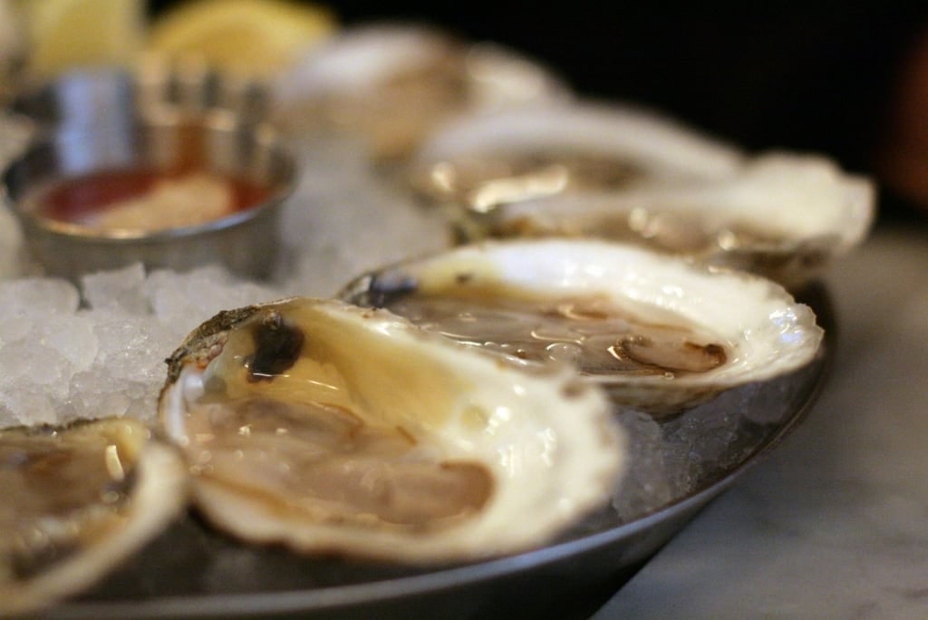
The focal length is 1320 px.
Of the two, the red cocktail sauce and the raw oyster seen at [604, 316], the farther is the red cocktail sauce.
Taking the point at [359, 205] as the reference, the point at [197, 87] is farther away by 0.051 m.
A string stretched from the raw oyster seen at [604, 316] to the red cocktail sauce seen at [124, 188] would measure 0.119 m.
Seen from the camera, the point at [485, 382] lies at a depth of 0.200 m.
